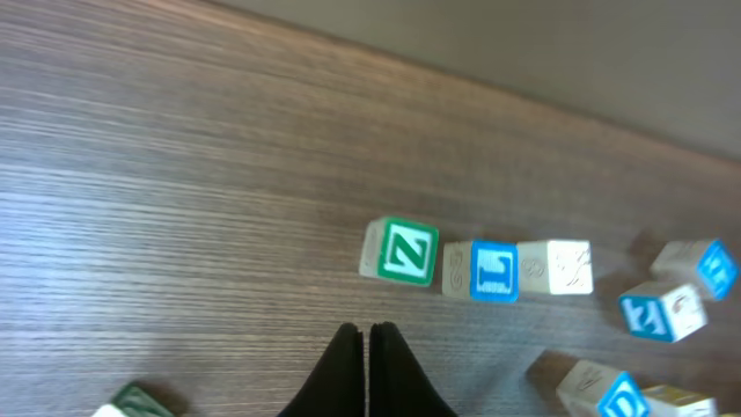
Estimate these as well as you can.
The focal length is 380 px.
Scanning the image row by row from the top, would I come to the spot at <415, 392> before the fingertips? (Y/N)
N

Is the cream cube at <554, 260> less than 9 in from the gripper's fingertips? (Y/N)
Y

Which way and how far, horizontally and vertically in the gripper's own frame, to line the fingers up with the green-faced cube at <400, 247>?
0.6 in to the right, then 1.1 in down

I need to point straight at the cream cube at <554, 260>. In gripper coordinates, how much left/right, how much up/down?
4.1 in to the right, then 1.9 in down

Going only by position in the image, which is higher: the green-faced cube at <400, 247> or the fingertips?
the green-faced cube at <400, 247>

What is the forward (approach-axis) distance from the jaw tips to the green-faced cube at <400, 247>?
3.5 in

